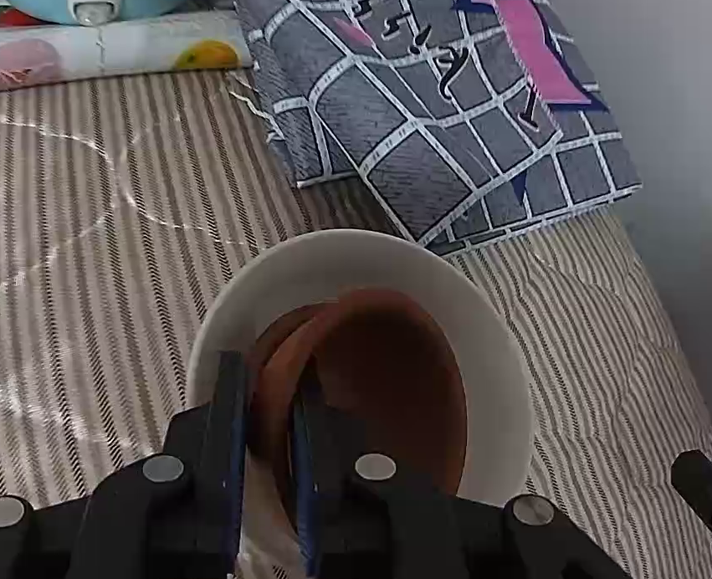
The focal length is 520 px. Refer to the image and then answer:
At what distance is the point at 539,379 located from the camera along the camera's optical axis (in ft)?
0.866

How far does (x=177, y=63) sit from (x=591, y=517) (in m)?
0.336

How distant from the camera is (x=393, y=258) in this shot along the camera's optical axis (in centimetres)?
19.1

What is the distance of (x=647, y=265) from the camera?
471 mm

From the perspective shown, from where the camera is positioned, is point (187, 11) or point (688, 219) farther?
point (688, 219)

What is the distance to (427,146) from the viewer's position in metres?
0.220

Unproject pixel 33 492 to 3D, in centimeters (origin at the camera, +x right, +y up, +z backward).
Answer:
(-11.3, -7.8, -15.1)

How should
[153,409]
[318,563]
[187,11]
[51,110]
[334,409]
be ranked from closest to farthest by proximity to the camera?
[318,563] < [334,409] < [153,409] < [51,110] < [187,11]

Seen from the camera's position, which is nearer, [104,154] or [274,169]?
[104,154]

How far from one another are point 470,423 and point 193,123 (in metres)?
0.201

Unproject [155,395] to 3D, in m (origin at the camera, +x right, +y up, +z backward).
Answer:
(-0.076, -0.043, -0.187)

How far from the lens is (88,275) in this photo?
7.74 inches

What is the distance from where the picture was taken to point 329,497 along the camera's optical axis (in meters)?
0.075

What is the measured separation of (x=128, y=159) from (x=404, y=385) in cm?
17.9

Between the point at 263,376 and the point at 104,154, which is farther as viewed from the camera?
the point at 104,154

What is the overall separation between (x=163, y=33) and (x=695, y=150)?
0.455 metres

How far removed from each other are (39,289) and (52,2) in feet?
0.575

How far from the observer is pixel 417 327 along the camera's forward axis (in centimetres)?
13.1

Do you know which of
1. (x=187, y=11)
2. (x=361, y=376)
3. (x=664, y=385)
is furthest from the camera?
(x=664, y=385)

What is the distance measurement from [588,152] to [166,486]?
0.348m

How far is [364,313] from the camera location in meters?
0.127

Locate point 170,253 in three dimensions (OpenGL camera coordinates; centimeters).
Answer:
(-8.2, 1.5, -21.7)

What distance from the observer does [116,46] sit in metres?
0.227
